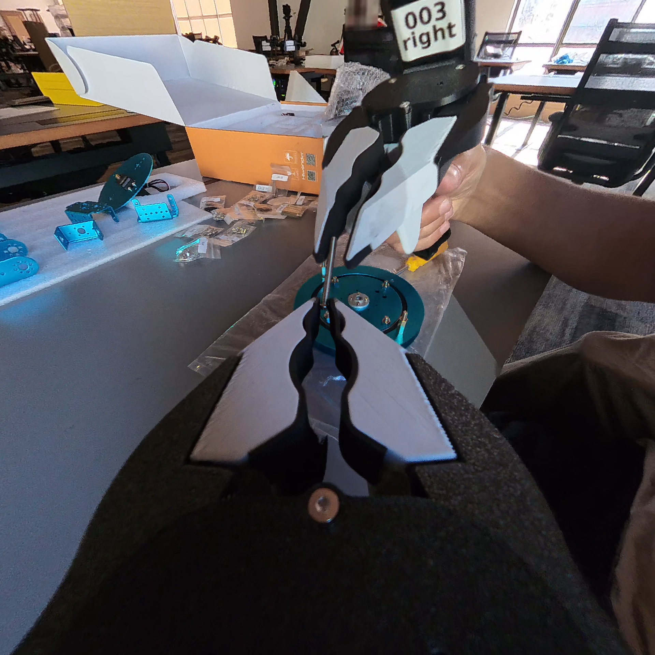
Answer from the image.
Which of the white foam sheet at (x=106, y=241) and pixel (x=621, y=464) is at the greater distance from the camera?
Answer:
white foam sheet at (x=106, y=241)
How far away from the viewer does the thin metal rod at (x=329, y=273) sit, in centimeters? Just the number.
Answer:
14.1
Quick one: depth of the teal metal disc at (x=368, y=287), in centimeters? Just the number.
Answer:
27.3
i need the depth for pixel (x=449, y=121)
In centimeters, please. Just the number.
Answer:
14.9
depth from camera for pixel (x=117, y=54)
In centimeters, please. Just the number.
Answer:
61.5
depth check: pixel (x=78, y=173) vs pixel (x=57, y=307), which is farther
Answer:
pixel (x=78, y=173)
